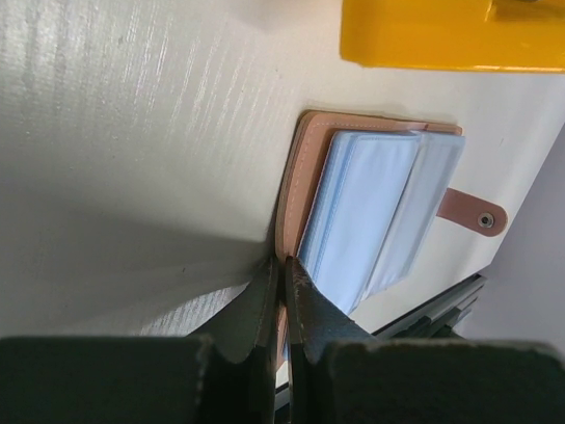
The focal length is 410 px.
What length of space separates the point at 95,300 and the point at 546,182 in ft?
2.530

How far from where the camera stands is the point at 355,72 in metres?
0.137

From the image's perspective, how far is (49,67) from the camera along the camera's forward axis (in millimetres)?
68

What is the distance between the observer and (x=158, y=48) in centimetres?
8.1

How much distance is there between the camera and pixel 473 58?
8.1 centimetres

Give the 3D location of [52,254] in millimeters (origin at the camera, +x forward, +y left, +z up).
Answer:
(82, 47, -9)

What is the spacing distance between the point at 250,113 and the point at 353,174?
5.6 cm

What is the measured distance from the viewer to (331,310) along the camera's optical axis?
0.093 meters

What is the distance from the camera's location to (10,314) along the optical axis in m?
0.081

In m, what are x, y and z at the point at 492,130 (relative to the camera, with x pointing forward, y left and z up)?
(0.308, -0.160, 0.062)

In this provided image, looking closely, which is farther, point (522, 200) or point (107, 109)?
point (522, 200)

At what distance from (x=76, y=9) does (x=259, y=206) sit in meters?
0.074

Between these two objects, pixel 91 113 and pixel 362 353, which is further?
pixel 91 113

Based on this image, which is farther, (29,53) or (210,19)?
(210,19)

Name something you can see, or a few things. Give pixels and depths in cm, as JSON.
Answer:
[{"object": "yellow bin", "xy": [449, 33], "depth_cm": 7.9}]

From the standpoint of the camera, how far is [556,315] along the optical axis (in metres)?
0.684

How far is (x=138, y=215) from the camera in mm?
95

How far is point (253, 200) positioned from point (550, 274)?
74.0 cm
